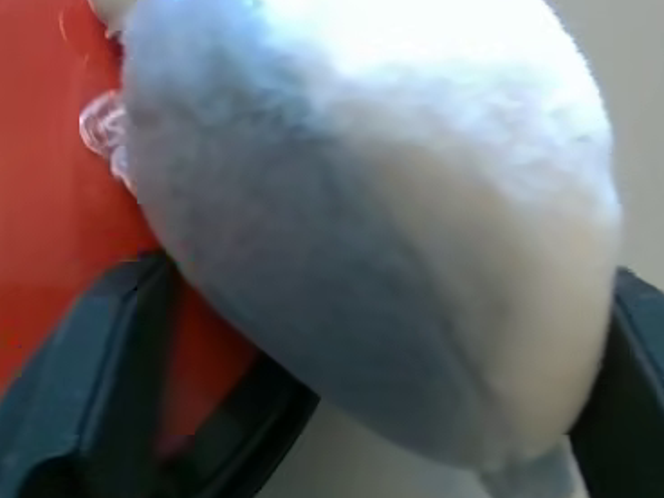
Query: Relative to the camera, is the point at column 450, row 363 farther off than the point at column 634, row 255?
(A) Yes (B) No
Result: (B) No
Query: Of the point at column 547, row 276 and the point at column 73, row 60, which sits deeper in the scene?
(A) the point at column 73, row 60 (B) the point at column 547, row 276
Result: (A) the point at column 73, row 60
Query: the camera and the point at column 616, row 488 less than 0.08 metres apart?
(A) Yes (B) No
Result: (B) No
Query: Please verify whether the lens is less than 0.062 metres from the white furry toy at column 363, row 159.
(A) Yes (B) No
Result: (B) No
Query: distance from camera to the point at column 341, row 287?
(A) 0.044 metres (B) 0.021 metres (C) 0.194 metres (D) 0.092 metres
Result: (D) 0.092 metres
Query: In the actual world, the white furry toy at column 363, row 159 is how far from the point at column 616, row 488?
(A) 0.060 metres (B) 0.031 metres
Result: (A) 0.060 metres
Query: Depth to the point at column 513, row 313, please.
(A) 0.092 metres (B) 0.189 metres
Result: (A) 0.092 metres
